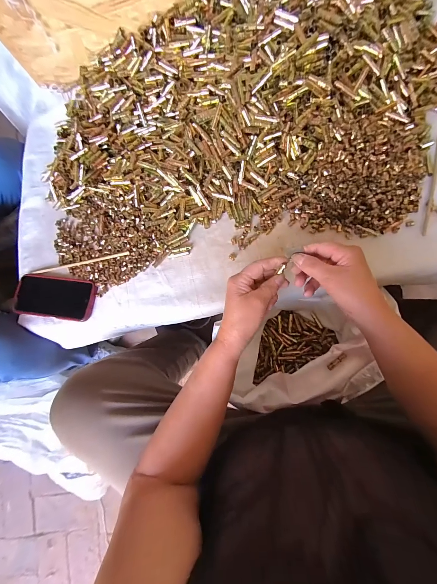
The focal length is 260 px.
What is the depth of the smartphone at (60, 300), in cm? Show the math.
Edges: (15, 292), (94, 302)
Real size parallel to the image plane ~ 15.7 cm
Size in the image = sqrt((94 - 15)**2 + (302 - 292)**2) = 80 px
Depth = focal length * real size / size in the image = 260 * 15.7 / 80 = 51.0 cm
